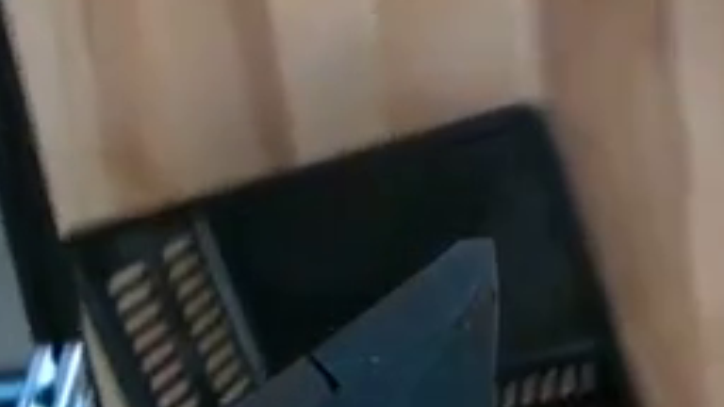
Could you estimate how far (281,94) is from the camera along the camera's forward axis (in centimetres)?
32.7

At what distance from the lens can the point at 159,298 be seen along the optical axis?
0.333 m

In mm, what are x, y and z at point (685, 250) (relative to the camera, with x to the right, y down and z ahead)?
(110, 17, 301)

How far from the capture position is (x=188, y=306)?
13.48 inches

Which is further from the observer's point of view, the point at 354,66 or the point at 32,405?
the point at 32,405

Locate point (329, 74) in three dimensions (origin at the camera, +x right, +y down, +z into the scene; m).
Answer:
(-0.010, -0.044, 0.319)

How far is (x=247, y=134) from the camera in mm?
335

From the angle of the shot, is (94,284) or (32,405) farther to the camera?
(32,405)

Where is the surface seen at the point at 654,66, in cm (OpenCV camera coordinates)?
(9.4, -4.4, 28.4)

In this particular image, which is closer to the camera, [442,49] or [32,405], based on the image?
[442,49]

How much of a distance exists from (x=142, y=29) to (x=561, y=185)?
15.3 centimetres

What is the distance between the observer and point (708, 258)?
0.299 metres

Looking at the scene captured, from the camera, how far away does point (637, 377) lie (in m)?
0.318

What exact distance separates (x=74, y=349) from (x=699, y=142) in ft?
0.816

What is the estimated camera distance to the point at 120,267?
0.323m

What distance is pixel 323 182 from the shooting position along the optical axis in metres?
0.332

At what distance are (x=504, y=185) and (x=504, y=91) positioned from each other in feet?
0.107

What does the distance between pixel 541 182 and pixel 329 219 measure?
0.077m

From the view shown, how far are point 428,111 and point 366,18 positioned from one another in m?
0.037

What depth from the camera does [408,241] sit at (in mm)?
330

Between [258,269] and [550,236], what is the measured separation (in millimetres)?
107
